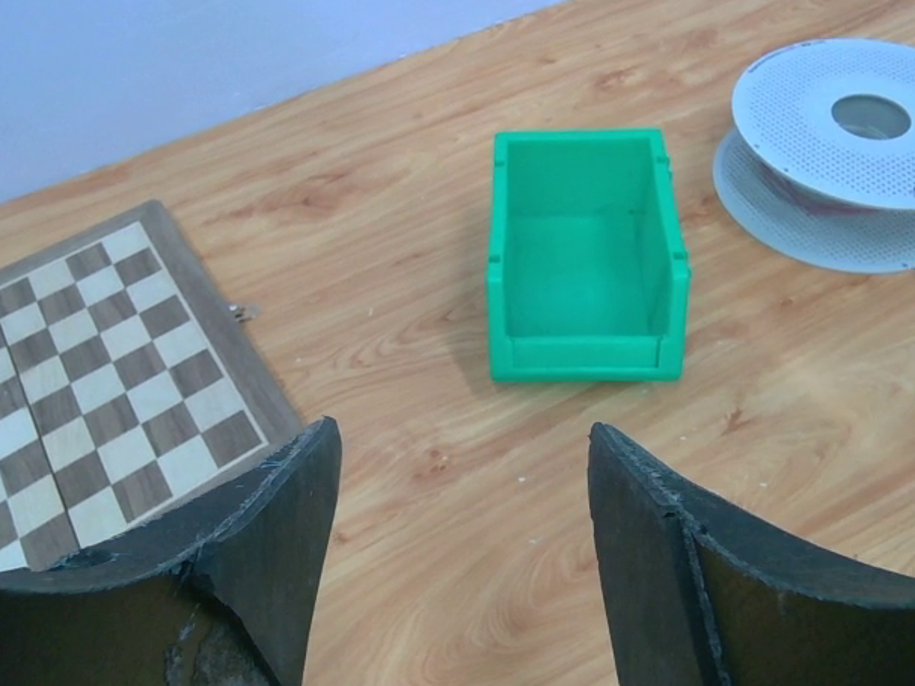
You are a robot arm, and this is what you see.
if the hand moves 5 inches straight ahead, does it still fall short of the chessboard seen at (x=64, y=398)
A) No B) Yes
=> B) Yes
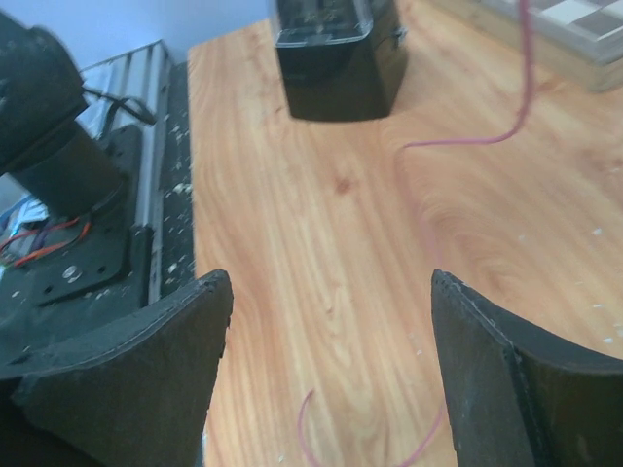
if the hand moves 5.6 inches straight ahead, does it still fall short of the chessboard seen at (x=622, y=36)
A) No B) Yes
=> B) Yes
